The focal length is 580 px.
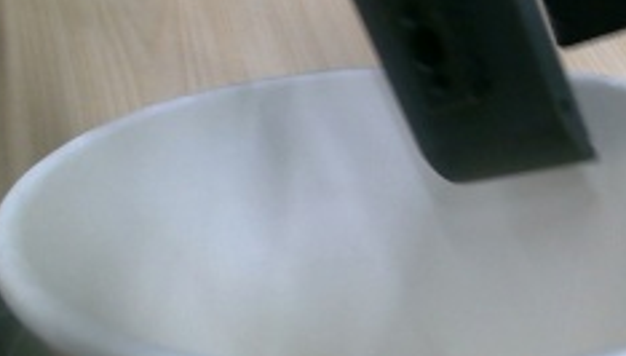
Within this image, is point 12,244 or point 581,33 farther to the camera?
point 581,33

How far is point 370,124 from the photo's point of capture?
0.363ft

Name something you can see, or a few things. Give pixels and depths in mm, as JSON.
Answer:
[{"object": "cup", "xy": [418, 295], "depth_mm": 106}]

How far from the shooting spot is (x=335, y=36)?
280 millimetres

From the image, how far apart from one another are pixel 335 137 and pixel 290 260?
25 millimetres

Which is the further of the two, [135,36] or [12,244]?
[135,36]

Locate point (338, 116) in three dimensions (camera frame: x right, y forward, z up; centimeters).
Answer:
(0.5, 11.1, 1.2)

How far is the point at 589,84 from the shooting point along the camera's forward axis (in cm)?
9.5

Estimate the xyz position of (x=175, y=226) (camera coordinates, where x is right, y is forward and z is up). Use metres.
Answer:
(-0.023, 0.096, -0.008)

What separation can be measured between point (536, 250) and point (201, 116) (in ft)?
0.200

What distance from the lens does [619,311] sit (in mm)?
85

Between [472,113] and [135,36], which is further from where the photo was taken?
[135,36]

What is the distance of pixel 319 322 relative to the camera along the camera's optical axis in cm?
10.8

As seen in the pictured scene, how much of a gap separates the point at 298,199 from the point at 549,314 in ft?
0.157

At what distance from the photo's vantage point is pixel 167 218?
95 millimetres

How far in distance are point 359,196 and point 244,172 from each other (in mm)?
22

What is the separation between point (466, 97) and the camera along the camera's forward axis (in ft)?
0.275

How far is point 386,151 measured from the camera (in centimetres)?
10.9
